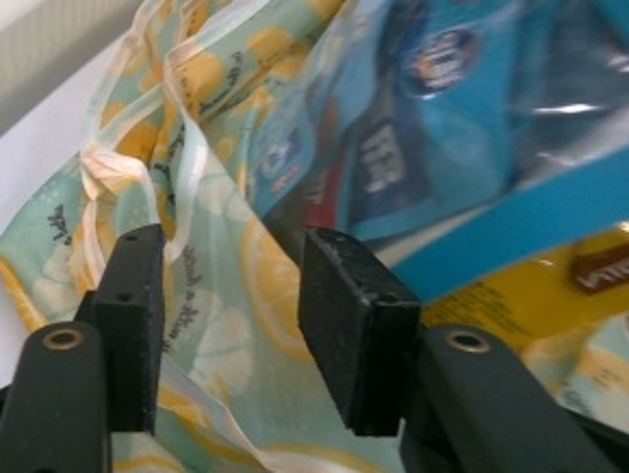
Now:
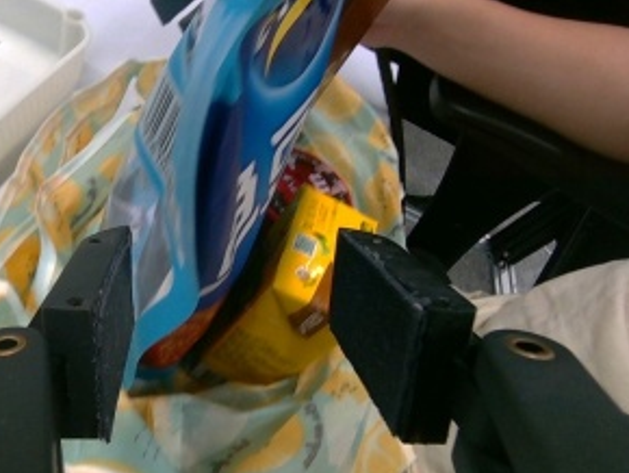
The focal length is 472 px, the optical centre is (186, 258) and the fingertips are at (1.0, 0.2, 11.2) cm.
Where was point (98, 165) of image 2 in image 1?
[246, 39]
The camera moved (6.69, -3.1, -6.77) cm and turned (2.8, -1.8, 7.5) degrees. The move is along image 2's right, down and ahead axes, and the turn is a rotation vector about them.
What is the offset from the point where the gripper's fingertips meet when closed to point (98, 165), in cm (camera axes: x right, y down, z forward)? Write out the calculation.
In image 1: (246, 39)
Lens distortion: small
Without the rotation = (246, 39) rotated by (-2.8, 1.8, -7.5) degrees = (232, 59)
Parallax in x = 232 - 98 = 134 px
Pixels from centre = 232 - 186 = 46 px
Depth = (focal length * move right - pixels from centre * move ahead) / parallax = (472 * 6.69 - 46 * (-6.77)) / 134 = (3157.68 - (-311.42)) / 134 = 3469.1 / 134 = 25.9 cm
Right of the camera = (x - centre x) * depth / focal length = (98 - 186) * 25.9 / 472 = -4.8 cm
Down from the camera = (y - centre y) * depth / focal length = (165 - 258) * 25.9 / 472 = -5.1 cm
From the fingertips = (right, down, depth) - fingertips = (-4.8, -5.1, 25.9) - (1.0, 0.2, 11.2) = (-5.8, -5.3, 14.7) cm
Is that point where the fingertips would close? no
